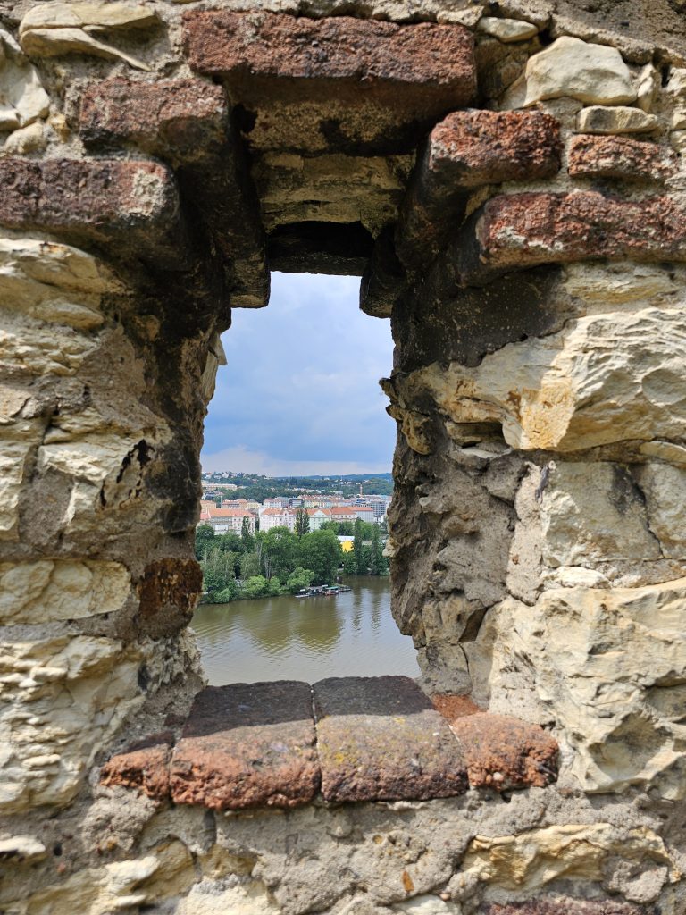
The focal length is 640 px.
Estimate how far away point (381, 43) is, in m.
0.622
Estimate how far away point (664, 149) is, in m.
0.658
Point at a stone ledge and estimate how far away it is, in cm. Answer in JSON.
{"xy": [331, 746], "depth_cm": 64.8}
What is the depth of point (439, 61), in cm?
62.6
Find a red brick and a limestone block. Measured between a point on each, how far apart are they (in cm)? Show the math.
Red brick: at (335, 60), depth ~ 61.8 cm
Limestone block: at (563, 855), depth ~ 62.9 cm
Offset across the image ~ 80.8 cm
Depth offset = 62.9 - 61.8 = 1.1 cm
Total distance = sqrt(offset across the image**2 + depth offset**2) = sqrt(80.8**2 + 1.1**2) = 80.8 cm
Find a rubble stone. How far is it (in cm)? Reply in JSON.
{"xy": [579, 74], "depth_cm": 64.3}
